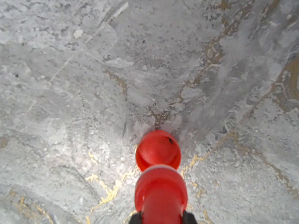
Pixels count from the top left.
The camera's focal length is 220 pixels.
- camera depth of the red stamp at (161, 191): 9 centimeters
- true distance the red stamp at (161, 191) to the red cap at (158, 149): 3 centimeters
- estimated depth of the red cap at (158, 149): 13 centimeters
